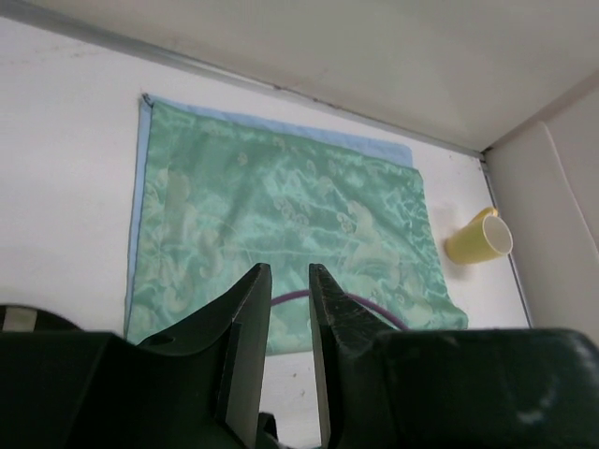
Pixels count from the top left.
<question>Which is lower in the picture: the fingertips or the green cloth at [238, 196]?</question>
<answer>the fingertips</answer>
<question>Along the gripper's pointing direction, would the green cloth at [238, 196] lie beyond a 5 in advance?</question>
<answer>yes</answer>
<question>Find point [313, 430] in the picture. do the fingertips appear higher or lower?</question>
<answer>higher</answer>
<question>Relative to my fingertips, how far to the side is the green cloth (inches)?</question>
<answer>left by 3.6 in</answer>
